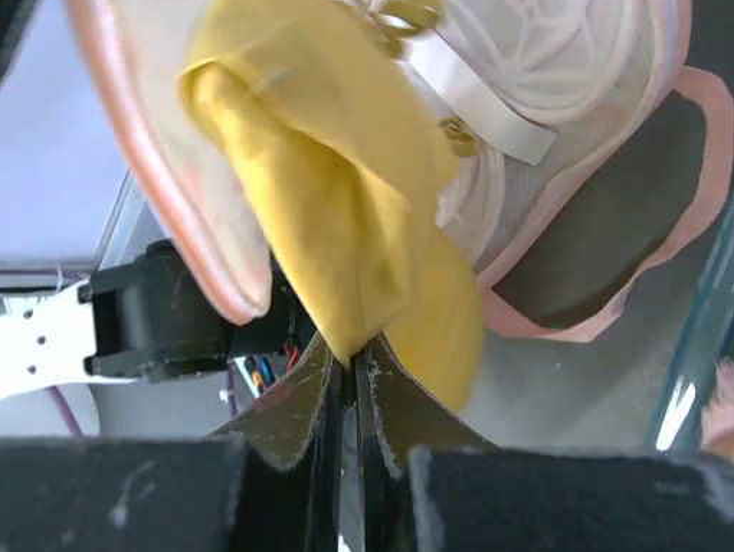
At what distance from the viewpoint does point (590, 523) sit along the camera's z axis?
0.031 meters

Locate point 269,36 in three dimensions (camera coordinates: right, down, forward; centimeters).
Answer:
(-2.0, -4.9, 11.2)

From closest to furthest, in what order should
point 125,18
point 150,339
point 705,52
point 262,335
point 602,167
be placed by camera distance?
point 125,18 < point 705,52 < point 602,167 < point 150,339 < point 262,335

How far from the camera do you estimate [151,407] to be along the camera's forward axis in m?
0.626

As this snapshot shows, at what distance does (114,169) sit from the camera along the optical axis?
642mm

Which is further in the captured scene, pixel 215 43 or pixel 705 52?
pixel 705 52

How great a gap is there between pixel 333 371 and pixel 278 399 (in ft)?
0.053

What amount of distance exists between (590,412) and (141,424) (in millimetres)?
518

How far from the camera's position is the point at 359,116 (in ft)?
0.395

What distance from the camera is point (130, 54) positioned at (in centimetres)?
16.3

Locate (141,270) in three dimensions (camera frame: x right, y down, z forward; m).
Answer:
(-0.140, -0.004, 0.350)

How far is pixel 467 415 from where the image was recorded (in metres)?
0.349

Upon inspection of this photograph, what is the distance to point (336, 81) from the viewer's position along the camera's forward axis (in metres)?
0.119

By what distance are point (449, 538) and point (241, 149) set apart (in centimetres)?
9.1

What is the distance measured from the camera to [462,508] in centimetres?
3.2

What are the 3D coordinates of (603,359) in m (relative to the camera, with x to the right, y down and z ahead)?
(0.122, 0.043, 0.291)

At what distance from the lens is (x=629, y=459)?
0.111 feet

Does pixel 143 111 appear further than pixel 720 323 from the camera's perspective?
No

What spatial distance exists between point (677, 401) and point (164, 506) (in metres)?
0.197

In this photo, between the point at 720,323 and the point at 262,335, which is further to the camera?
the point at 262,335

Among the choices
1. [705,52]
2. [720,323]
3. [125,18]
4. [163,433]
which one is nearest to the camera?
[125,18]

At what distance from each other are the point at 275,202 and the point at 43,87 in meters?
0.541

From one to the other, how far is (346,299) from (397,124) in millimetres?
44
